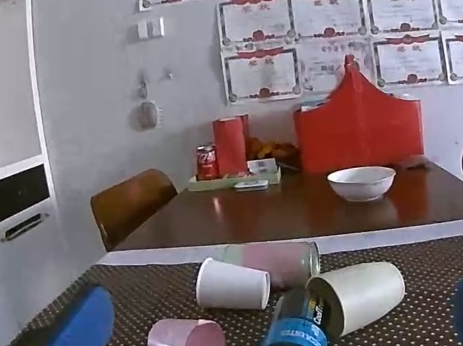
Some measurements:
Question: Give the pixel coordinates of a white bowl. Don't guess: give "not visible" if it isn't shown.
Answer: [361, 183]

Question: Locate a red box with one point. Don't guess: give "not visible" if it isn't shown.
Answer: [357, 136]

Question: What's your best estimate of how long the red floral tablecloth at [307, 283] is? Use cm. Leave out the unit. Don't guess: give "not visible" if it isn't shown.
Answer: not visible

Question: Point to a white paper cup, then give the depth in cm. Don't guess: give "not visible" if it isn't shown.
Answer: [232, 284], 56.0 centimetres

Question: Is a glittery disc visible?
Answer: nope

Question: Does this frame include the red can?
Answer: yep

